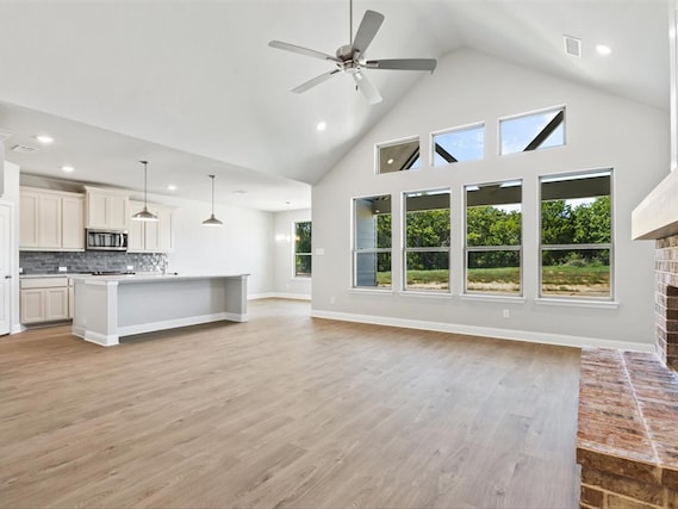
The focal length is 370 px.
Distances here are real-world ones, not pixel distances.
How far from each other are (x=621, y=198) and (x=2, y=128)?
25.1 ft

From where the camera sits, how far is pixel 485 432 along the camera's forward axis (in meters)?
2.55

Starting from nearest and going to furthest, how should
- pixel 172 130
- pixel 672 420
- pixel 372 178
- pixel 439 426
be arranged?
pixel 672 420 < pixel 439 426 < pixel 172 130 < pixel 372 178

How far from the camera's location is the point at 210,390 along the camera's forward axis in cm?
336

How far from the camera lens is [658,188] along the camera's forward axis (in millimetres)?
1658

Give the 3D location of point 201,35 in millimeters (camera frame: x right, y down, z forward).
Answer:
(-1429, -2290, 3931)

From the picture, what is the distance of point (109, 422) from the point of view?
2.71 m

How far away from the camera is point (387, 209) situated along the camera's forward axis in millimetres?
6822

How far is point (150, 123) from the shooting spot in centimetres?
471

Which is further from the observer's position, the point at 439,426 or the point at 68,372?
the point at 68,372

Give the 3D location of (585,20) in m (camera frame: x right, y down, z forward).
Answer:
(2.27, -2.15, 3.42)

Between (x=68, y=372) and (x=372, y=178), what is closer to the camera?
(x=68, y=372)

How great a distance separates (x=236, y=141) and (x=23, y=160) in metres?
3.41

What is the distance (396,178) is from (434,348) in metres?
3.10

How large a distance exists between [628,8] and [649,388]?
295 centimetres

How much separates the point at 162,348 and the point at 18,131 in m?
3.19

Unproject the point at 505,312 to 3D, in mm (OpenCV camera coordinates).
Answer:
(2456, 859, 5483)

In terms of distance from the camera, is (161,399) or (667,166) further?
(667,166)

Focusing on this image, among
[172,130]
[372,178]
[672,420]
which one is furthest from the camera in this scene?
[372,178]

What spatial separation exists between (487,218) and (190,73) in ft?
14.8

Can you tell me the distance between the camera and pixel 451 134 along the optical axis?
241 inches

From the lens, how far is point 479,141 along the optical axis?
5.84m

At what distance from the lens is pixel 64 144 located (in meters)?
5.15
